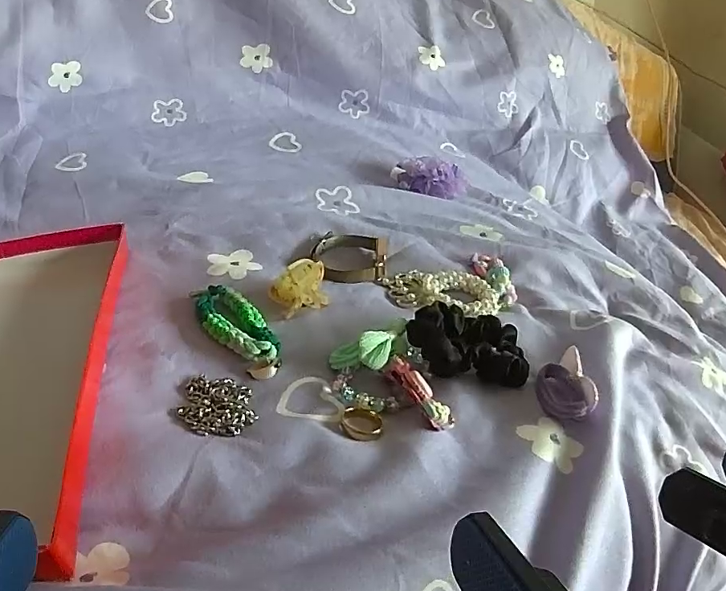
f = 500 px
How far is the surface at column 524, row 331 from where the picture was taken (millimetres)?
Close to 358 mm.
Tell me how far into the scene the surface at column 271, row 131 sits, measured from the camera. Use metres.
Depth: 0.583 m.
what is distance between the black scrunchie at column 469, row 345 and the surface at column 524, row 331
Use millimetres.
I get 63 mm.
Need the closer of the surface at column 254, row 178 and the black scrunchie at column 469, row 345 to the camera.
The black scrunchie at column 469, row 345 is nearer.
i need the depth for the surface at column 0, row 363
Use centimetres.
Somewhere near 25.2 cm.
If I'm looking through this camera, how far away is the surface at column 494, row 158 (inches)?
It's 27.8 in away.
